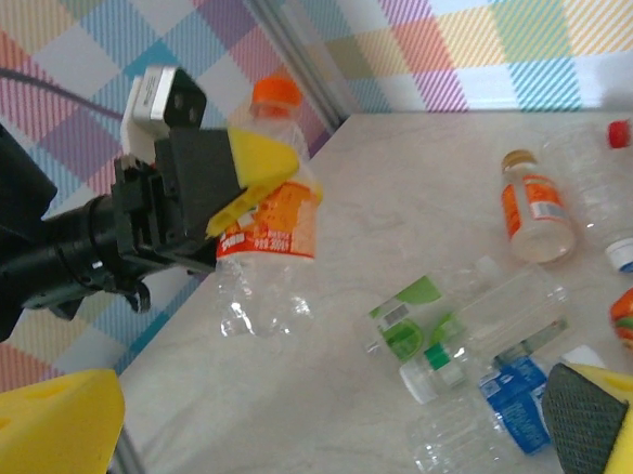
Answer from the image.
If you stuck a marker halfway between the green-labelled bottle at (x=410, y=302) and the blue-labelled bottle at (x=516, y=400), which side of the marker would the blue-labelled bottle at (x=516, y=400) be on, left or right?
=> Right.
If this photo were mirrored horizontally, which would appear on the left, the green-labelled bottle at (x=410, y=302) or the blue-labelled bottle at (x=516, y=400)?
=> The blue-labelled bottle.
Which of the blue-labelled bottle at (x=516, y=400) or the green-labelled bottle at (x=410, y=302) has the larger y coordinate if y increases upward in the image?
=> The green-labelled bottle.
